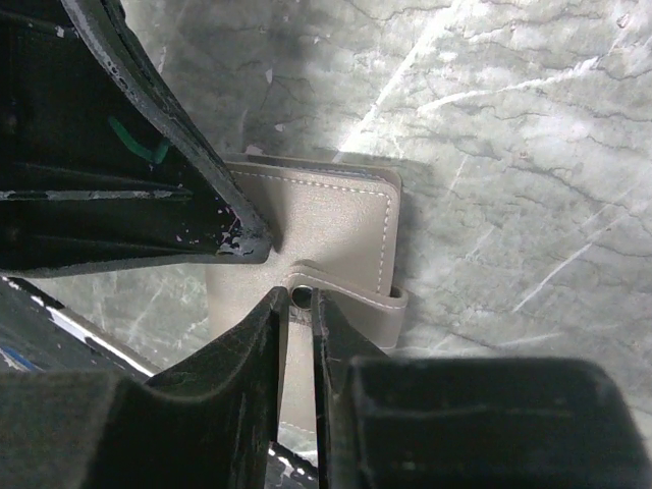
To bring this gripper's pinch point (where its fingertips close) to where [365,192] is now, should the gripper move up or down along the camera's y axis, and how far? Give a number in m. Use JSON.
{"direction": "up", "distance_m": 0.034}

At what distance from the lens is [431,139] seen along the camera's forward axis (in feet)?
0.451

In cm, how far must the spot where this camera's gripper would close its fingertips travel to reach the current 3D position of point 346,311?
1.7

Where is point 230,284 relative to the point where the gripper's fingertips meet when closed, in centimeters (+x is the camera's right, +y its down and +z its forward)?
(-2.8, -0.2, 2.3)

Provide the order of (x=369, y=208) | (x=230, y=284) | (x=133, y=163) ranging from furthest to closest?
(x=230, y=284) → (x=369, y=208) → (x=133, y=163)

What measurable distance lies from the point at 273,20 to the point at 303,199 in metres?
0.060

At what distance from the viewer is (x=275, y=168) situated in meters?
0.144

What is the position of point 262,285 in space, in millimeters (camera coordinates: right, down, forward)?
(-24, 15, 164)

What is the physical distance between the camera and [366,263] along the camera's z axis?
0.477 feet

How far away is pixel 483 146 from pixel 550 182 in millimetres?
22

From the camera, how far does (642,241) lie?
0.405 ft

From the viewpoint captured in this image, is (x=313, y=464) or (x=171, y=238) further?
(x=313, y=464)

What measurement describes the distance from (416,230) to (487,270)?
0.026 meters

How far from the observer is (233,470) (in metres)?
0.063

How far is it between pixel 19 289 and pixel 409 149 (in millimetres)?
259

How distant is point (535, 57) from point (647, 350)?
0.302 feet

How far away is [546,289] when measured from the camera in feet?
0.455

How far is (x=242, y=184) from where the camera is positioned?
0.151 meters

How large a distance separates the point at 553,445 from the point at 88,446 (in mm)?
33

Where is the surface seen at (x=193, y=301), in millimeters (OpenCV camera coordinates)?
(-63, 27, 208)

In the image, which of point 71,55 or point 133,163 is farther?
point 133,163

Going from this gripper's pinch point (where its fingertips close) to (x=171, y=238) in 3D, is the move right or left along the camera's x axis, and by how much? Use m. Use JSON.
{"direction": "left", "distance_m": 0.038}

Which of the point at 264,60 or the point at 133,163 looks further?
the point at 264,60

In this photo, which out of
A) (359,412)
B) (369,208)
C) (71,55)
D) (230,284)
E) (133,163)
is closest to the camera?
(359,412)

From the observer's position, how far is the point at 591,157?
122 millimetres

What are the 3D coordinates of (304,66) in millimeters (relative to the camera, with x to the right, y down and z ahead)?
(-7, -59, 146)

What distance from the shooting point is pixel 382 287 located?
0.147m
